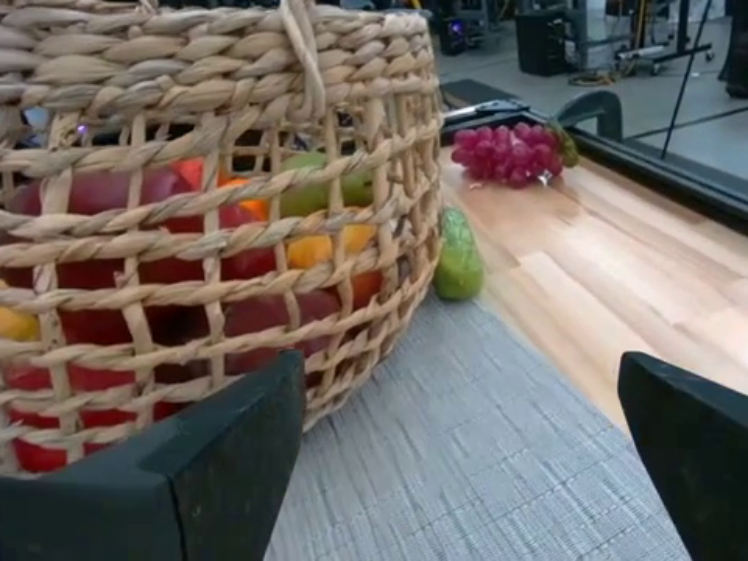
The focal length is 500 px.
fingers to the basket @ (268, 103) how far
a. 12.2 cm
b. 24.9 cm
a
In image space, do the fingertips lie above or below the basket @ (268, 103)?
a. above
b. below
b
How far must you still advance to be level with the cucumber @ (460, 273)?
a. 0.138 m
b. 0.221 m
b
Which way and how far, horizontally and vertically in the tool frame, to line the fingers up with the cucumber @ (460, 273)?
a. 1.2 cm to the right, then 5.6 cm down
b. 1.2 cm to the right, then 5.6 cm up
a
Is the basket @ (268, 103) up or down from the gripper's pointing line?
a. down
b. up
b
